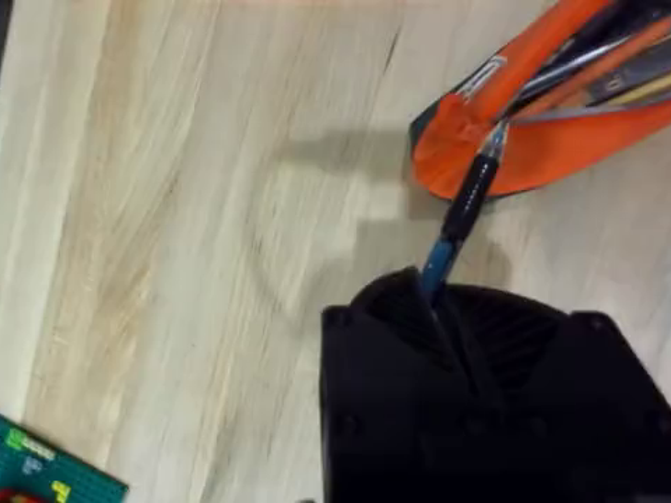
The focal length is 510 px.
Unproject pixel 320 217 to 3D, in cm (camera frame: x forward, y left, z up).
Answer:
(39.5, 1.2, 2.6)

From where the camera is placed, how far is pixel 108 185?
1.377ft

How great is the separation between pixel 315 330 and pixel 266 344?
4.2 cm

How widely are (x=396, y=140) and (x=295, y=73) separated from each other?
0.304 feet

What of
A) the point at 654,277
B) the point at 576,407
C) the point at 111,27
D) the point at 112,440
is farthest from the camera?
the point at 112,440

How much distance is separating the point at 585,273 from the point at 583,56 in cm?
14.6

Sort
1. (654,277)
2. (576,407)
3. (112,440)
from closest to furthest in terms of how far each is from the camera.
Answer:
(576,407) < (654,277) < (112,440)

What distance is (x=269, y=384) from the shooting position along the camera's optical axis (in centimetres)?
41.1

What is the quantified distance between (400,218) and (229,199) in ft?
0.445

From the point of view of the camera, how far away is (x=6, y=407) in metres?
0.452

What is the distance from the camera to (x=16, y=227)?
0.436 m

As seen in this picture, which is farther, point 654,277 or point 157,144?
point 157,144

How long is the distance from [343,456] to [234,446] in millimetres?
333

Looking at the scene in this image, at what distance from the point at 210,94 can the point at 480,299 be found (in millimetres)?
302

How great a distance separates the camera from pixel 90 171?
0.421 meters

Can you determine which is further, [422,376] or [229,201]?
[229,201]

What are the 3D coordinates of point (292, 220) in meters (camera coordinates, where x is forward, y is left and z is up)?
(0.399, 0.034, 0.025)

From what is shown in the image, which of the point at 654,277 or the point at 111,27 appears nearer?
the point at 654,277

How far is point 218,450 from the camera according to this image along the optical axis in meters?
0.422

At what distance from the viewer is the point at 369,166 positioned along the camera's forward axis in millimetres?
387

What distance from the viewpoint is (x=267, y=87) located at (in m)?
0.394

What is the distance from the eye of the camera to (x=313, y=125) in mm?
391

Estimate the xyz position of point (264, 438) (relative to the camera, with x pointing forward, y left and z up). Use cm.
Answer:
(41.5, 5.8, -15.3)
